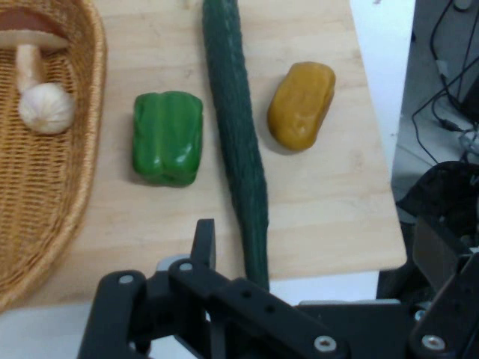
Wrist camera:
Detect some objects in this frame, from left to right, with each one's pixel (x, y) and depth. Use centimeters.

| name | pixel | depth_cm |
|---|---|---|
| brown mushroom | [27, 31] | 42.2 |
| white garlic bulb | [44, 108] | 41.8 |
| wicker basket | [46, 181] | 43.8 |
| green bell pepper | [167, 150] | 39.7 |
| green cucumber | [222, 34] | 46.1 |
| yellow potato | [297, 111] | 42.3 |
| wooden cutting board | [332, 208] | 44.2 |

